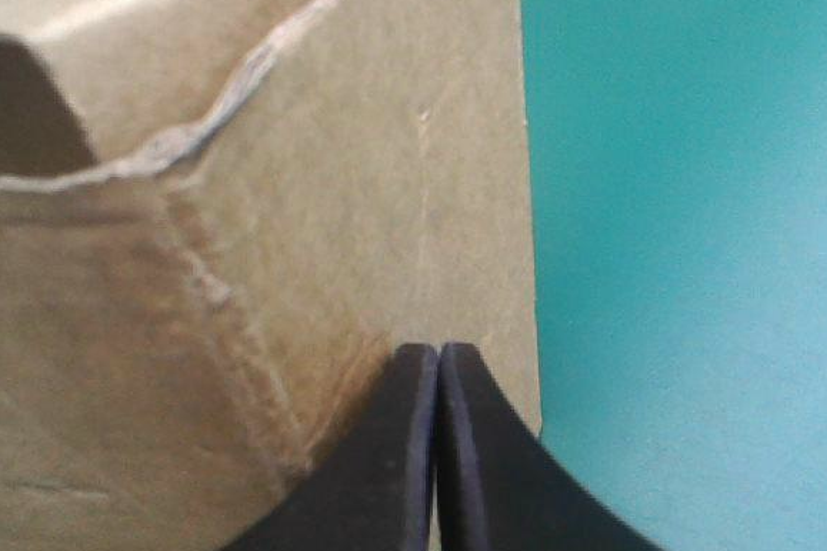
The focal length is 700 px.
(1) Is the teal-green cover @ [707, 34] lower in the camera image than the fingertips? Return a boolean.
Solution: false
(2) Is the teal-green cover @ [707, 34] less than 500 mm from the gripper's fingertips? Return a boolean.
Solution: true
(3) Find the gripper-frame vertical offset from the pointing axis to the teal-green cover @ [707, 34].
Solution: 34 mm up
